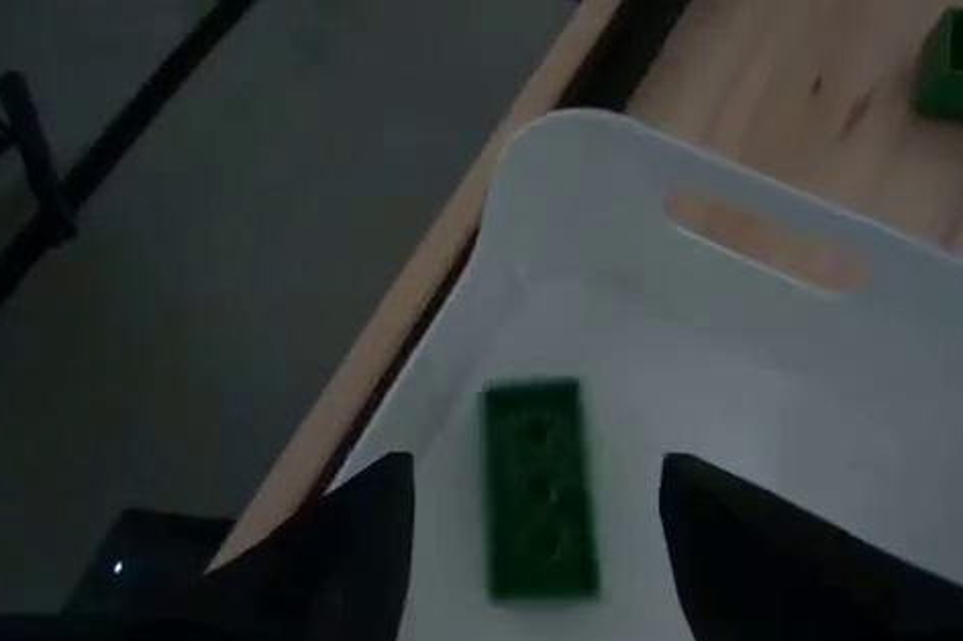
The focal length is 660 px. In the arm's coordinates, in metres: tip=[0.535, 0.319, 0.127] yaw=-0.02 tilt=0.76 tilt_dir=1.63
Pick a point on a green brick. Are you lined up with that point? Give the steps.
Green brick: at (537, 488)
Spot straight below the gripper: (545, 554)
Offset right in the image ≈ -0.001 m
Offset up in the image ≈ 0.018 m
Image right, in the arm's axes = (cos(yaw), sin(yaw)) = (cos(-0.02), sin(-0.02)) = (1.000, -0.020)
Image up, in the arm's axes = (-sin(yaw), cos(yaw)) = (0.020, 1.000)
Move = offset right × image right + offset up × image up = -0.001 × (1.000, -0.020) + 0.018 × (0.020, 1.000) = (-0.001, 0.018) m
New position = tip + move = (0.535, 0.319) + (-0.001, 0.018) = (0.534, 0.337) m
Distance to move = √((-0.001)² + 0.018²) = 0.018 m
Lined up (within 0.02 m)? 0.018 < 0.02, so yes
